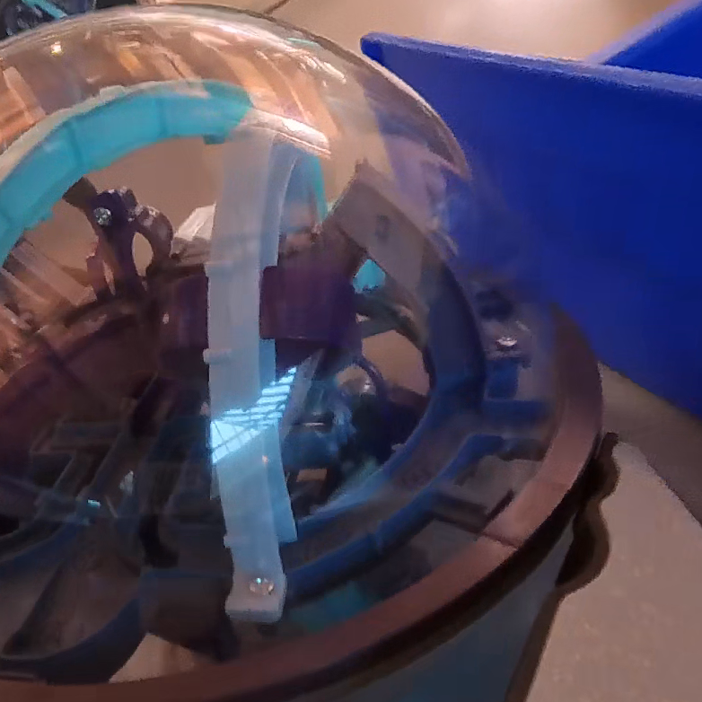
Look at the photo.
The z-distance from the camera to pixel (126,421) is 10.4 centimeters.
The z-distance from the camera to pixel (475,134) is 22.3 centimeters.
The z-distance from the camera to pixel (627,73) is 16.5 centimeters.
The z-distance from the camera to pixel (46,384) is 10.5 centimeters.
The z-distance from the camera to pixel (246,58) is 13.7 centimeters.
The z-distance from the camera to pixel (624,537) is 10.4 centimeters.
